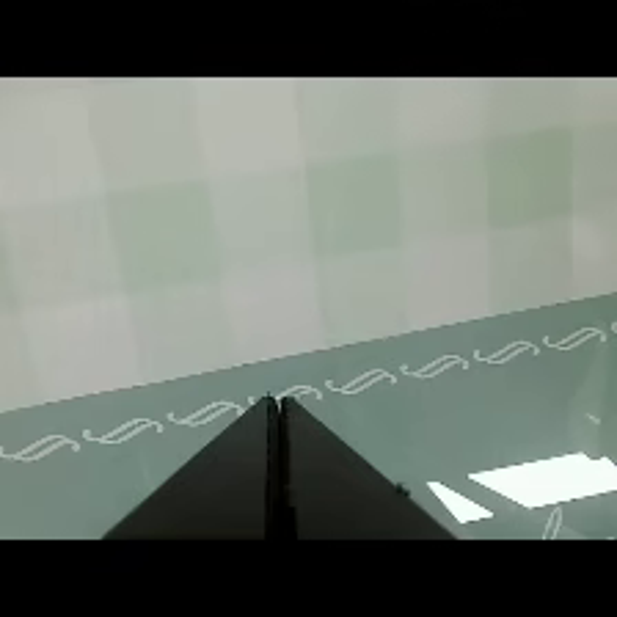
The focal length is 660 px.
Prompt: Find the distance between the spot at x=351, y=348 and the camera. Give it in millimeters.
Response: 290 millimeters

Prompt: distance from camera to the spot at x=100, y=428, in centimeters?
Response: 27.6 centimeters

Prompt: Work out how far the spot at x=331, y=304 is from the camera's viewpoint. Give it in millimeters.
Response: 282 millimeters

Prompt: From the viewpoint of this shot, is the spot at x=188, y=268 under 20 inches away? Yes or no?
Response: yes

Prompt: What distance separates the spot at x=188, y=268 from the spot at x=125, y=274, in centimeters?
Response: 2.5 centimeters

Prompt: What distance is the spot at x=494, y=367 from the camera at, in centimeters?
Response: 30.7 centimeters

